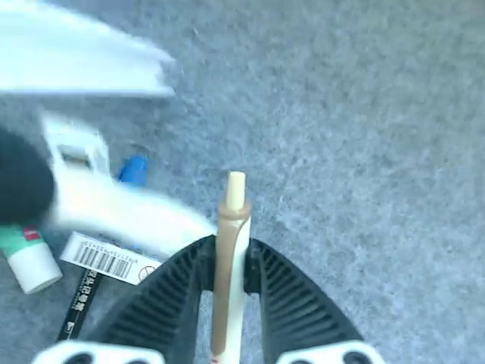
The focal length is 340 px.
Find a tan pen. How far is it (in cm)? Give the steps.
Position in the image: (233, 221)
Edge pixels: (215, 266), (243, 269)
Span in pixels = sqrt((243 - 215)^2 + (269 - 266)^2) = 28 px
Physical span ≈ 1.0 cm
Depth = focal length * physical span / span in pixels = 340 * 1.0 / 28 = 12.1 cm
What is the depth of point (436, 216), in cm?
21.6
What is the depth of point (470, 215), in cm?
21.7
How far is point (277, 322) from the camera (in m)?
0.090
